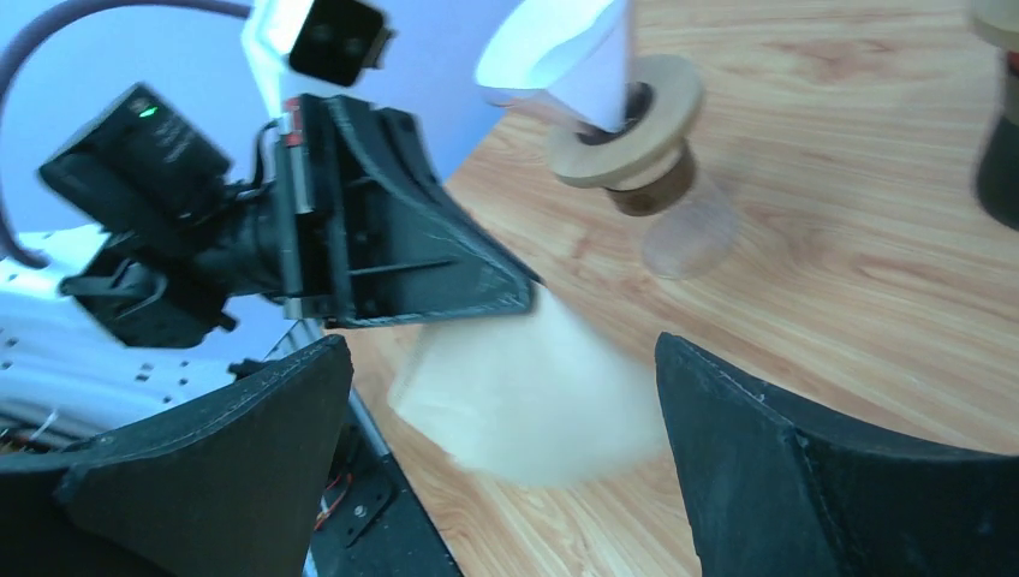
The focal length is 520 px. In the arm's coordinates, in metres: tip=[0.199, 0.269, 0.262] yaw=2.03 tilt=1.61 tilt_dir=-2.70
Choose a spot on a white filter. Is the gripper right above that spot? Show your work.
White filter: pixel (522, 391)
Going straight down, the gripper lands at: (571, 422)
Error right in the image ≈ -0.018 m
Error up in the image ≈ 0.016 m
Image right, in the arm's axes = (cos(yaw), sin(yaw)) = (cos(2.03), sin(2.03)) = (-0.443, 0.896)
Image up, in the arm's axes = (-sin(yaw), cos(yaw)) = (-0.896, -0.443)
Move = error right * image right + error up * image up = -0.018 * (-0.443, 0.896) + 0.016 * (-0.896, -0.443) = (-0.006, -0.023) m
Target = tip + move = (0.199, 0.269) + (-0.006, -0.023) = (0.193, 0.246) m
Length of the move = sqrt((-0.006)^2 + (-0.023)^2) = 0.024 m
Lined up (within 0.02 m)? 0.024 >= 0.02, so no
